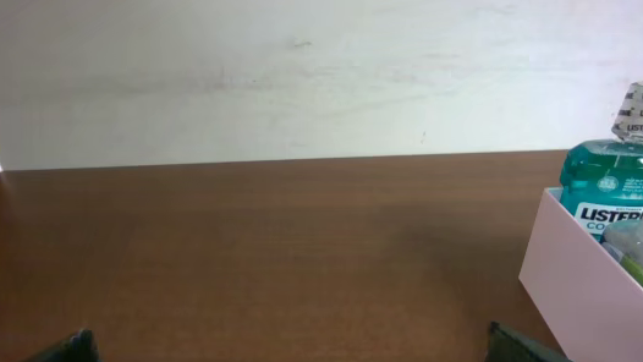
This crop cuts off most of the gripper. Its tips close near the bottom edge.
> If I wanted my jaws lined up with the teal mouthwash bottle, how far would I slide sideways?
Right 0.220 meters.
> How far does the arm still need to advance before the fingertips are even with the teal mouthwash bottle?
Approximately 0.176 meters.
